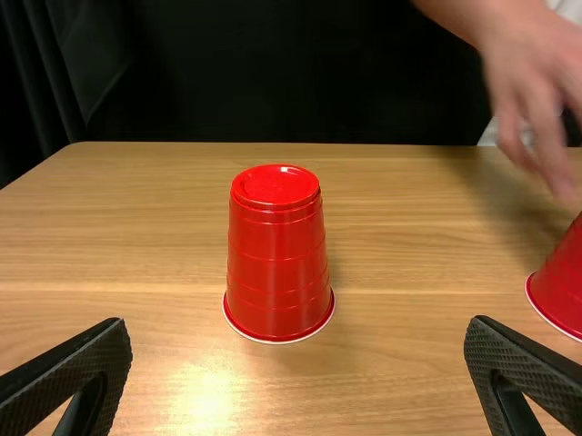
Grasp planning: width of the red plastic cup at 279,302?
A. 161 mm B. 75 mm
B
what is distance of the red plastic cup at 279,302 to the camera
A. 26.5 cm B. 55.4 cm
A
